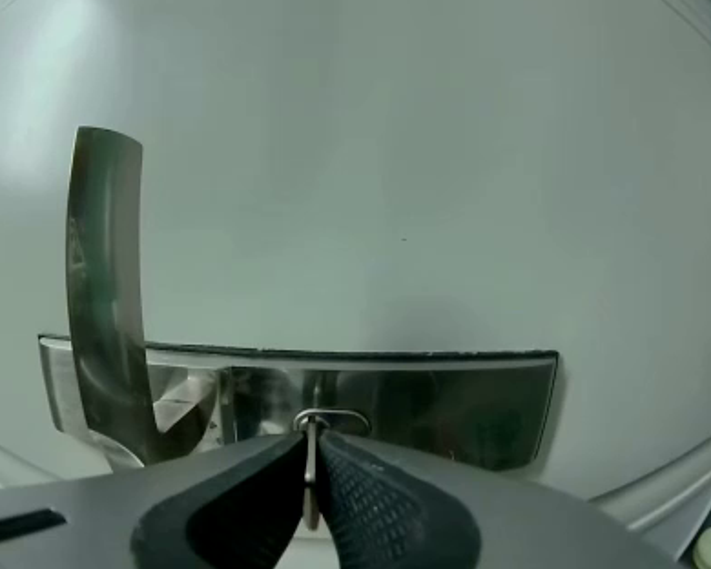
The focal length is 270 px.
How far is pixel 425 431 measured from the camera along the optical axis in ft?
0.429

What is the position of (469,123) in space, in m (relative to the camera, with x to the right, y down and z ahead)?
(0.063, -0.087, 0.136)

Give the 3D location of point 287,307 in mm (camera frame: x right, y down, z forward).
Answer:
(-33, 11, 129)

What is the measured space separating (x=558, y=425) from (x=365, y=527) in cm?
14.9

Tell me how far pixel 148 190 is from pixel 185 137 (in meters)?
0.035

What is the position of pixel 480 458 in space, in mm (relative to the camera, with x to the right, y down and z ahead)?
(73, 97, 136)

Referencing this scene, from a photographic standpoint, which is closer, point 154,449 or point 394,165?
point 154,449

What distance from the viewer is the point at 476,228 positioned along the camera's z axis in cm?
13.6

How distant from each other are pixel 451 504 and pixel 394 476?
18mm

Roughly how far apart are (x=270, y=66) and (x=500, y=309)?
0.179m

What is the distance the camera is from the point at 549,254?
0.461 feet

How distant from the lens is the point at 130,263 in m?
0.072

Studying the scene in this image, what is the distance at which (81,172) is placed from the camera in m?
0.056

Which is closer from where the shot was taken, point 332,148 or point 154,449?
point 154,449

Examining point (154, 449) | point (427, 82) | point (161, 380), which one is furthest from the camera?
point (427, 82)

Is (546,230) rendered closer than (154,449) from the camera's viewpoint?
No

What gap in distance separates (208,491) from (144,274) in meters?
0.120

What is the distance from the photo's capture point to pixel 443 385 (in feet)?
0.429

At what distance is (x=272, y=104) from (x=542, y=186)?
15.3cm

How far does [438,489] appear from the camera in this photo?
0.060 meters

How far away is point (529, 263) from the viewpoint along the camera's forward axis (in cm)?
13.9

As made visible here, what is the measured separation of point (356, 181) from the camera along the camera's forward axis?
131 millimetres

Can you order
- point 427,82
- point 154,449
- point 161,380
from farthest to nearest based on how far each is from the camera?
1. point 427,82
2. point 161,380
3. point 154,449
